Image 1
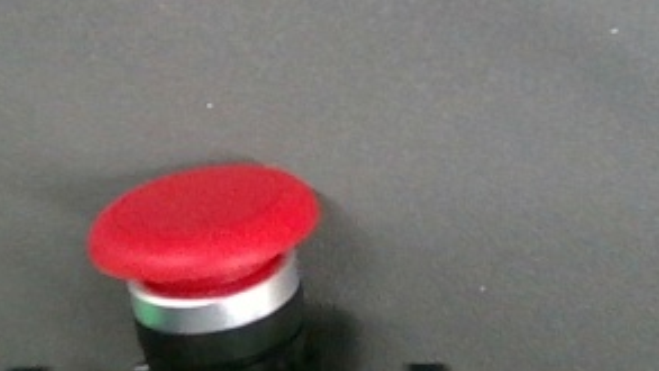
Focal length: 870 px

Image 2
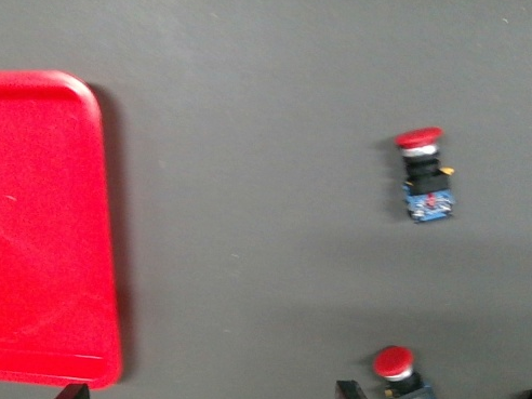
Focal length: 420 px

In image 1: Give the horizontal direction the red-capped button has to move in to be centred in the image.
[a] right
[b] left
a
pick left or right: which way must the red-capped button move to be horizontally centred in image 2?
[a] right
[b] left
b
